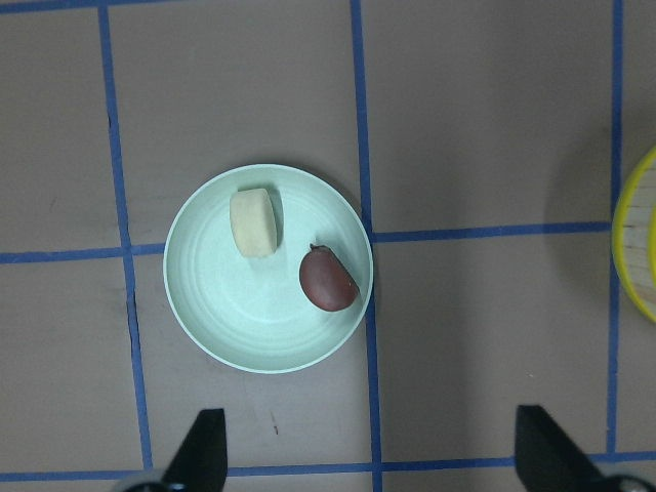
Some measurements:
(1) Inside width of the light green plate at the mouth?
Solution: 191 mm.
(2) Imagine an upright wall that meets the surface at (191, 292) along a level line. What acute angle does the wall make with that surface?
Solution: 54°.
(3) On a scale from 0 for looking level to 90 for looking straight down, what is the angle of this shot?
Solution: 83°.
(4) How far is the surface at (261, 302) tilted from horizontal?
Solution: 1°.
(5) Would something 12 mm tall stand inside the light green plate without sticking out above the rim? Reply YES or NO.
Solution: YES.
